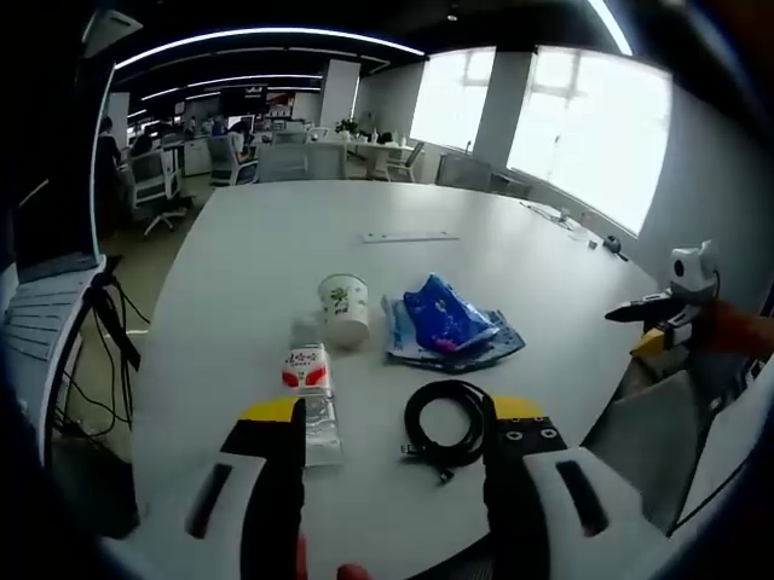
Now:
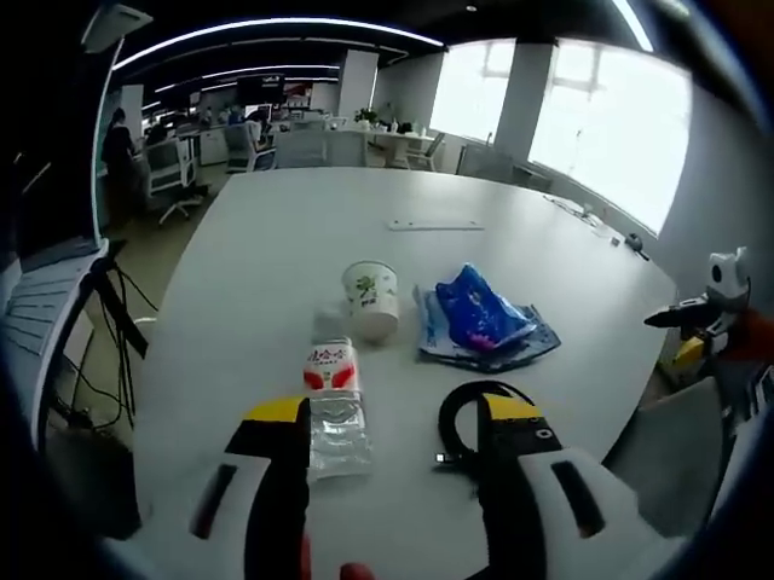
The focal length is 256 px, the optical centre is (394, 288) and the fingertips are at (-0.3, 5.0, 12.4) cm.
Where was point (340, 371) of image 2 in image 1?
[313, 371]
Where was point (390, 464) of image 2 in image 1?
[360, 455]
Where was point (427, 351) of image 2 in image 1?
[394, 354]
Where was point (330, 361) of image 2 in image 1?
[304, 363]
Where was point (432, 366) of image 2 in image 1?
[399, 368]
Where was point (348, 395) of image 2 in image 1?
[320, 392]
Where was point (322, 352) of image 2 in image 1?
[297, 355]
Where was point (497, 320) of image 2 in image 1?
[461, 325]
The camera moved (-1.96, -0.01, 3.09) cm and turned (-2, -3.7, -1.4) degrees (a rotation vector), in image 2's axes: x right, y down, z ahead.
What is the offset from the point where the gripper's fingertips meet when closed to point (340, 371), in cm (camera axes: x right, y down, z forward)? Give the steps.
Same point in image 1: (313, 371)
Lens distortion: too large to triangulate
Depth ≈ 19.6 cm
Right of the camera ≈ -4.4 cm
Down from the camera ≈ 6.8 cm
From the fingertips = (right, down, depth) - fingertips = (-4.4, 6.8, 19.6) - (-0.3, 5.0, 12.4) = (-4.1, 1.8, 7.2) cm
Would the fingertips close on that exact spot? no
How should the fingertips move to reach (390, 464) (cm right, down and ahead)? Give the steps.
Same point in image 1: (360, 455)
Lens distortion: too large to triangulate
Depth ≈ 19.0 cm
Right of the camera ≈ -0.4 cm
Down from the camera ≈ 15.9 cm
From the fingertips = (right, down, depth) - fingertips = (-0.4, 15.9, 19.0) - (-0.3, 5.0, 12.4) = (-0.1, 10.9, 6.6) cm
Would the fingertips close on that exact spot? no
